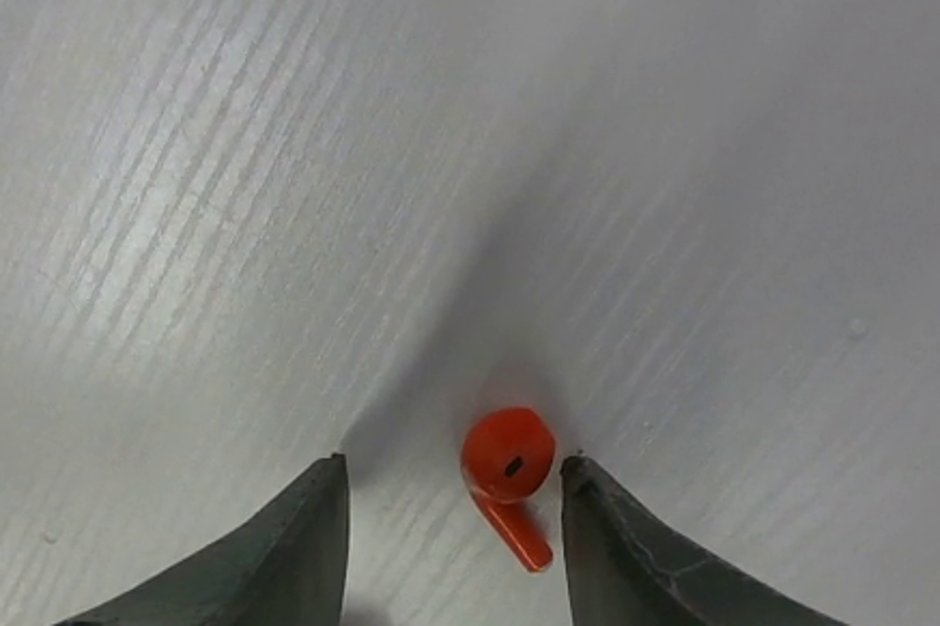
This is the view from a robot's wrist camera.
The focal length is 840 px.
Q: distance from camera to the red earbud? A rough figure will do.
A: 6 inches or so.
